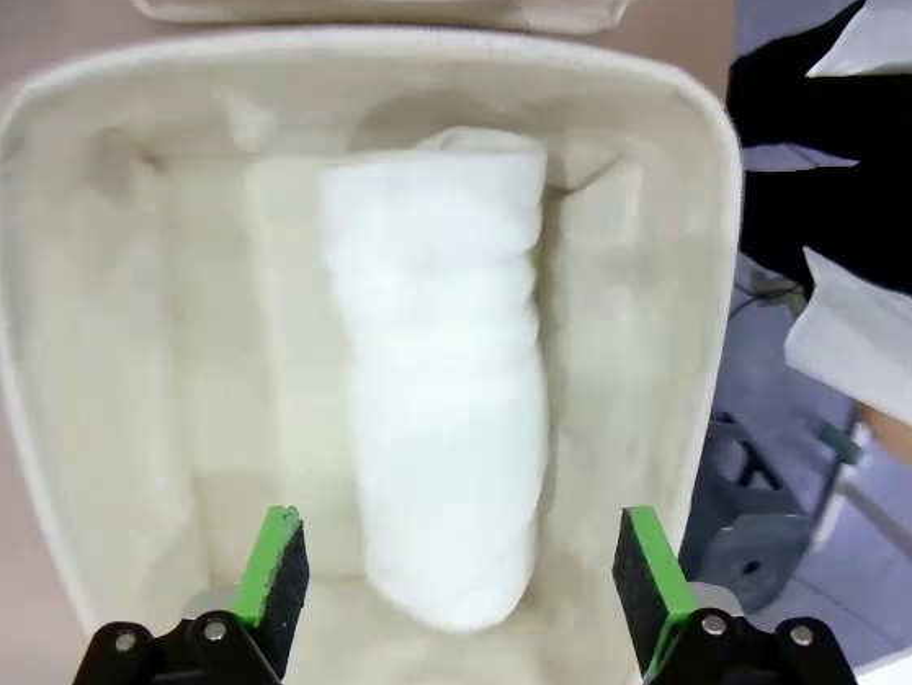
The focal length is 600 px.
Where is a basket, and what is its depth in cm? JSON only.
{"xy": [20, 309], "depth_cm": 14.3}
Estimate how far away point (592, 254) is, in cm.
25.0
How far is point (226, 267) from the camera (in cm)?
25.0
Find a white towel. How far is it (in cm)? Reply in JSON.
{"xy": [437, 422], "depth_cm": 21.1}
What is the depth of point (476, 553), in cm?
23.9
